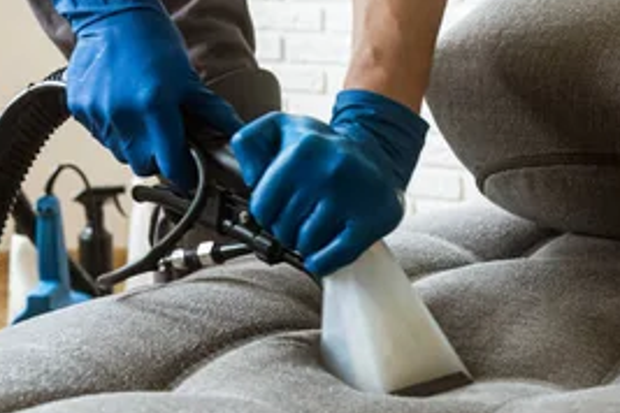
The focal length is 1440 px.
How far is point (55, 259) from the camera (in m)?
2.039
